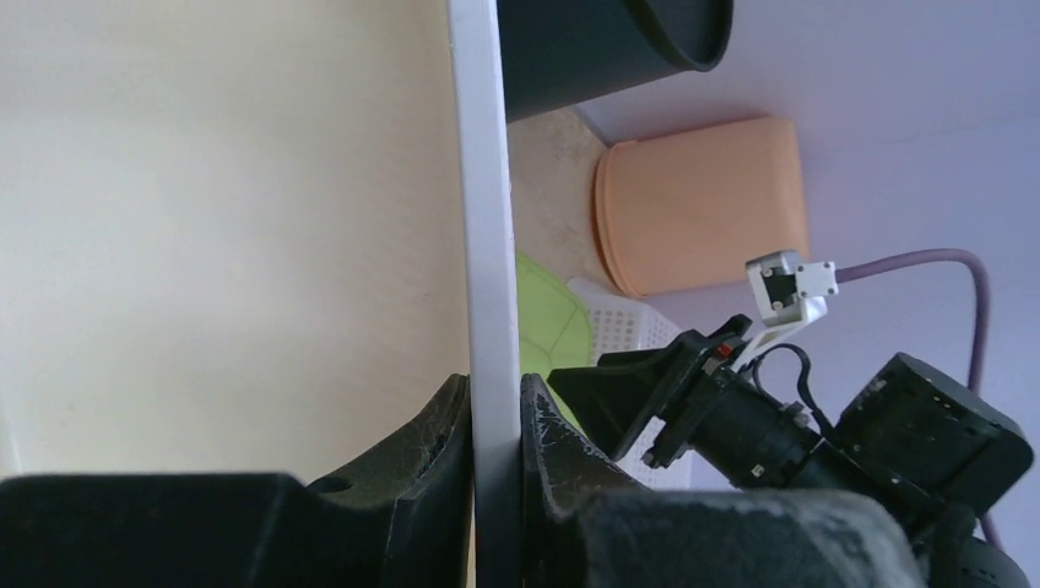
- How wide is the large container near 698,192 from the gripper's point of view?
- 25.8 cm
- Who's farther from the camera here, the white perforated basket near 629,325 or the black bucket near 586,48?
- The white perforated basket
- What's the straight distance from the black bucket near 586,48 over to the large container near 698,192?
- 38.5 cm
